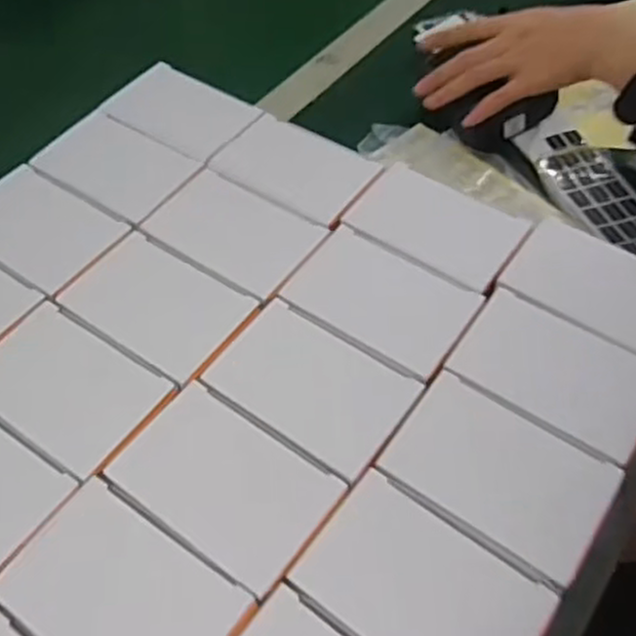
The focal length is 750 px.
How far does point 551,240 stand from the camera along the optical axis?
1.393 ft

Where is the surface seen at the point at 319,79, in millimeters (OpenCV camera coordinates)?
(2, -232, 721)

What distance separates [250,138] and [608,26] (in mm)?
281

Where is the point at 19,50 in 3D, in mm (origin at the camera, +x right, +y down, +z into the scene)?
(-368, -334, 938)

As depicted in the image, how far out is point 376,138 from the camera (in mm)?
645

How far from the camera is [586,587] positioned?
43.0 cm

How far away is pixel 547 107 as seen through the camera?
616 millimetres

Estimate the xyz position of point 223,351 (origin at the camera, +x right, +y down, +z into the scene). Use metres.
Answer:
(-0.048, 0.017, 0.394)

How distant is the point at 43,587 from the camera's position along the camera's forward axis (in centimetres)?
33.0

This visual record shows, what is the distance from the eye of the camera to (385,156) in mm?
636

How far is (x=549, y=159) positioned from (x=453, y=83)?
0.338ft

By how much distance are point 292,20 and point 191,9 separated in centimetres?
18.8

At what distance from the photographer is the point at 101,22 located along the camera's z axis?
1.00 metres

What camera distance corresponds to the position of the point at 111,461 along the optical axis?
1.180 feet

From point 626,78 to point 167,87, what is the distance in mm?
331

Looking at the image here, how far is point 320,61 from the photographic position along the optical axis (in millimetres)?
732

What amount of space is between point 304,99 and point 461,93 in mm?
167

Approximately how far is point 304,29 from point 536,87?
0.89 meters
